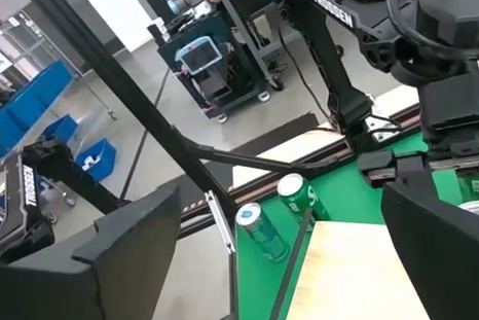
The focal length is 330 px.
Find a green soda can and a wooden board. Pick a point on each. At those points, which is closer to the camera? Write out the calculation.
Green soda can: pixel (295, 190), depth ~ 62.1 cm
Wooden board: pixel (355, 288), depth ~ 41.9 cm
Depths: 41.9 < 62.1
Closer: wooden board
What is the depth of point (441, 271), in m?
0.078
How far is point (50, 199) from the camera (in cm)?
344.4
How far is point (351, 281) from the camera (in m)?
0.428
